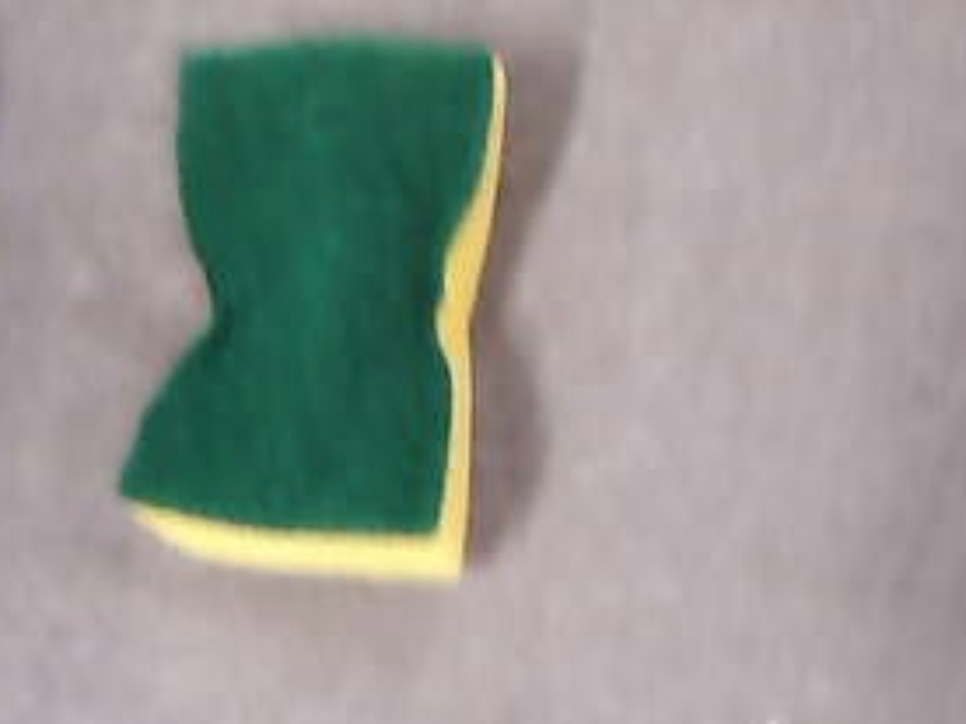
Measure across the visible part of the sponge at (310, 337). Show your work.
True size ≈ 10.6 cm
Edge pixels: (290, 571), (337, 38)
Apparent size = √((337 - 290)² + (571 - 38)²) = 535 px
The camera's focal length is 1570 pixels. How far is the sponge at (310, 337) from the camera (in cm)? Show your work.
Depth = focal length × true size / apparent size = 1570 × 10.6 / 535 = 31.1 cm
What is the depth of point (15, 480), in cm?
35.5
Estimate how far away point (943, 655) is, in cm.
28.7
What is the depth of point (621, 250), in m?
0.323
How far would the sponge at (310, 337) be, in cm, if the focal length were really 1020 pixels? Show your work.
Depth = focal length × true size / apparent size = 1020 × 10.6 / 535 = 20.2 cm
